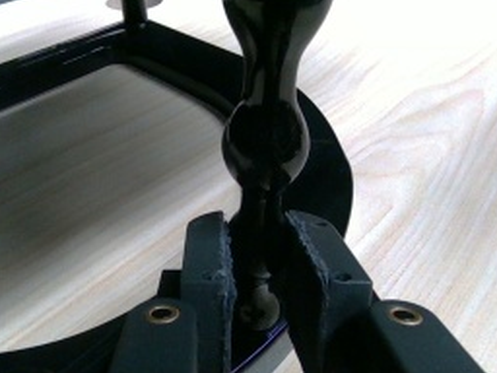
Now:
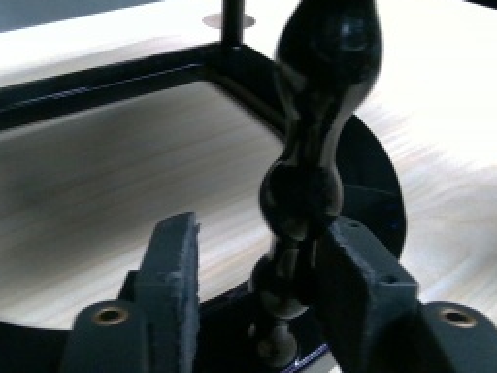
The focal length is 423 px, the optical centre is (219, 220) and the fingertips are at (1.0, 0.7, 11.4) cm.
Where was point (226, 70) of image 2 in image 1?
[136, 50]
